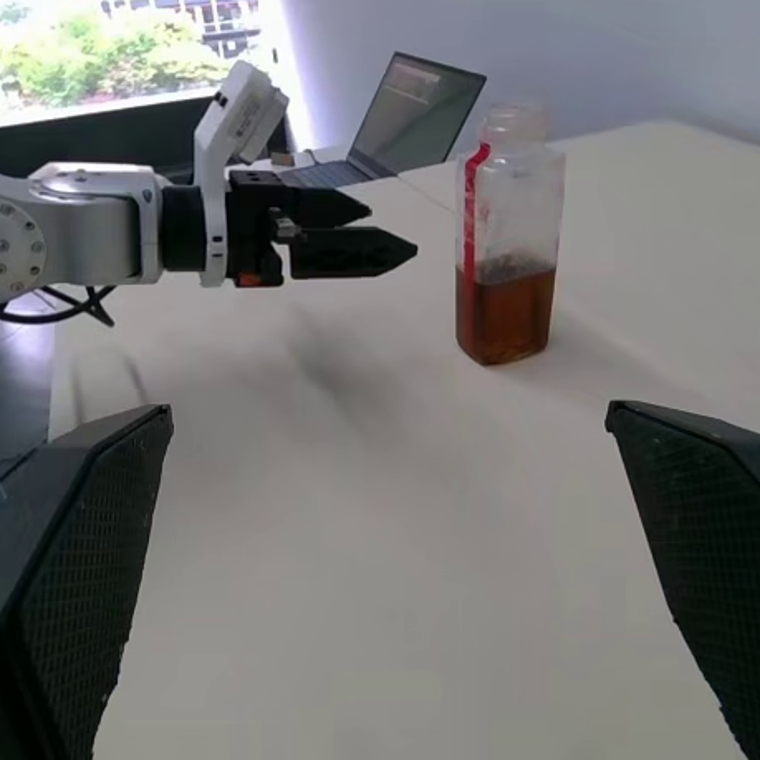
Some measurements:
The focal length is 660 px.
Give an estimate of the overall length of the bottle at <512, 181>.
Roughly 15.5 centimetres
